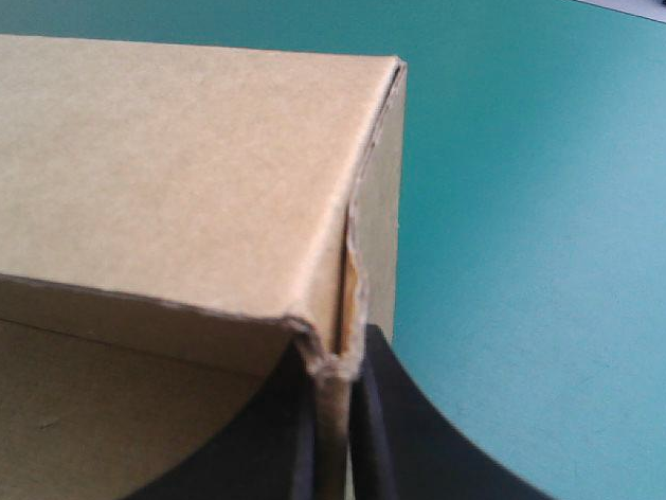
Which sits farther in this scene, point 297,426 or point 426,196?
point 426,196

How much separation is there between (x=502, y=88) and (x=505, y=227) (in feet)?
0.432

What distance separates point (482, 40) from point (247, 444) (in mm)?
425

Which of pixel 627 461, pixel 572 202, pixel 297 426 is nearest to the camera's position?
pixel 297 426

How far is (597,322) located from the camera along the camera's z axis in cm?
27.1

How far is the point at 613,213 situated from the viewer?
12.18 inches

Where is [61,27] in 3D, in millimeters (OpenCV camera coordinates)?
(-272, -224, 518)

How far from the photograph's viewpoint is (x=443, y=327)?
0.921 ft

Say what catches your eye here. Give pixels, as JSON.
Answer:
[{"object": "box", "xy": [184, 156]}]

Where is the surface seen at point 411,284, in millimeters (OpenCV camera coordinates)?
(45, 19, 299)

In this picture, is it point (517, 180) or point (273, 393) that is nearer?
point (273, 393)

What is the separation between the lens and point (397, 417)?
0.270 feet

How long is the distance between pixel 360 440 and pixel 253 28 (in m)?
0.455

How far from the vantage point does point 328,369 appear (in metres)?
0.093

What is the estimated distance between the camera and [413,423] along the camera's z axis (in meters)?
0.081

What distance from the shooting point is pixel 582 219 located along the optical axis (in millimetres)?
310

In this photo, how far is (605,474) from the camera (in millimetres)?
231
